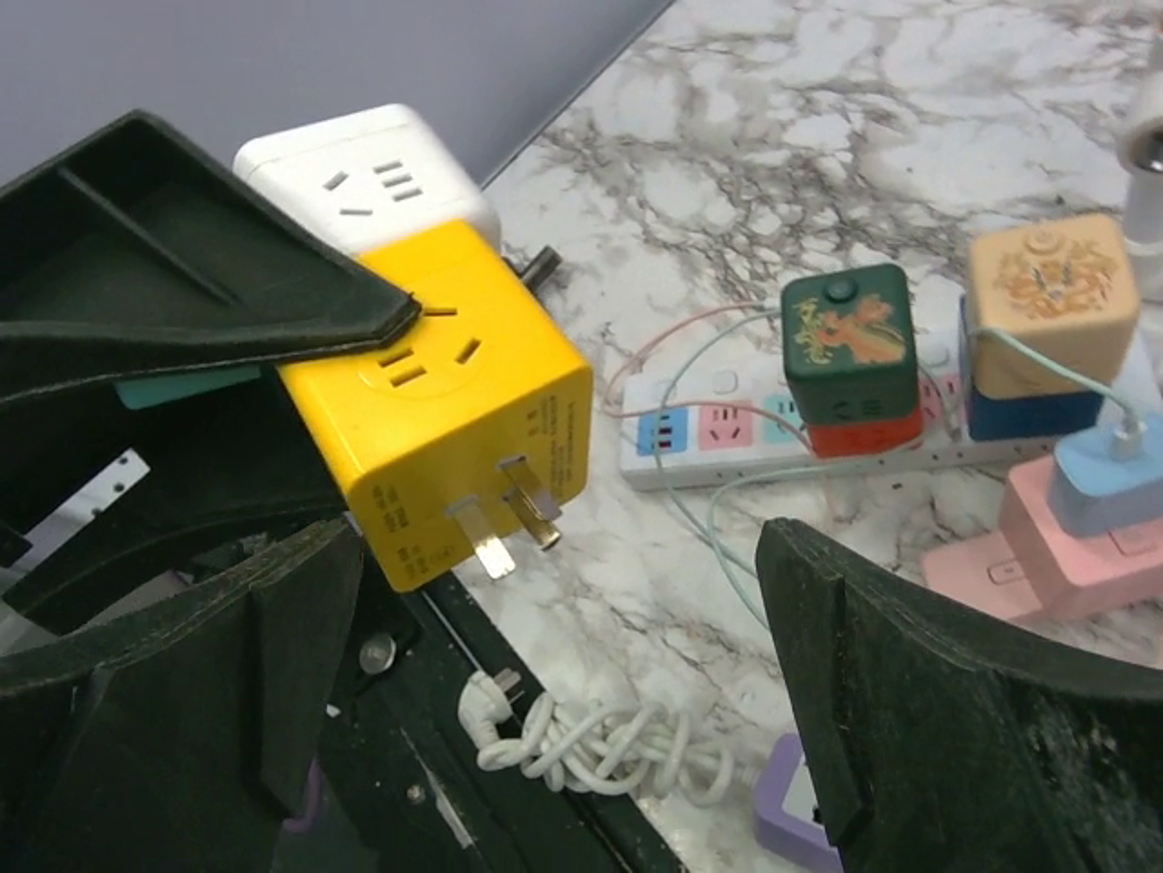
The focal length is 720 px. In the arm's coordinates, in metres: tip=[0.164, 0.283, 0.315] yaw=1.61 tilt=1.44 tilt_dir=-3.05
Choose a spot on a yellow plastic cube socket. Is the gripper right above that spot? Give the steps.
Yellow plastic cube socket: at (418, 422)
Spot straight below the gripper: (794, 744)
Gap right in the image ≈ -0.019 m
Gap up in the image ≈ 0.019 m
Image right, in the arm's axes = (cos(yaw), sin(yaw)) = (cos(1.61), sin(1.61)) = (-0.039, 0.999)
Image up, in the arm's axes = (-sin(yaw), cos(yaw)) = (-0.999, -0.039)
Move = gap right × image right + gap up × image up = -0.019 × (-0.039, 0.999) + 0.019 × (-0.999, -0.039) = (-0.018, -0.020) m
Goal = tip + move = (0.164, 0.283) + (-0.018, -0.020) = (0.146, 0.263) m
Distance to move = √((-0.018)² + (-0.020)²) = 0.027 m
Lined up (within 0.02 m)? 0.027 ≥ 0.02, so no
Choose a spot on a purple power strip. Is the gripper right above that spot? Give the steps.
Purple power strip: at (789, 832)
Spot straight below the gripper: (794, 744)
Gap right in the image ≈ -0.002 m
Gap up in the image ≈ -0.044 m
Image right, in the arm's axes = (cos(yaw), sin(yaw)) = (cos(1.61), sin(1.61)) = (-0.039, 0.999)
Image up, in the arm's axes = (-sin(yaw), cos(yaw)) = (-0.999, -0.039)
Move = gap right × image right + gap up × image up = -0.002 × (-0.039, 0.999) + (-0.044) × (-0.999, -0.039) = (0.044, 0.000) m
Goal = tip + move = (0.164, 0.283) + (0.044, 0.000) = (0.208, 0.283) m
Distance to move = √(0.044² + 0.000²) = 0.044 m
Lined up (within 0.02 m)? 0.044 ≥ 0.02, so no
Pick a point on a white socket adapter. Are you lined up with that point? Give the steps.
White socket adapter: at (369, 177)
Spot straight below the gripper: (794, 744)
Gap right in the image ≈ -0.039 m
Gap up in the image ≈ 0.097 m
Image right, in the arm's axes = (cos(yaw), sin(yaw)) = (cos(1.61), sin(1.61)) = (-0.039, 0.999)
Image up, in the arm's axes = (-sin(yaw), cos(yaw)) = (-0.999, -0.039)
Move = gap right × image right + gap up × image up = -0.039 × (-0.039, 0.999) + 0.097 × (-0.999, -0.039) = (-0.095, -0.043) m
Goal = tip + move = (0.164, 0.283) + (-0.095, -0.043) = (0.069, 0.240) m
Distance to move = √((-0.095)² + (-0.043)²) = 0.104 m
Lined up (within 0.02 m)? 0.104 ≥ 0.02, so no
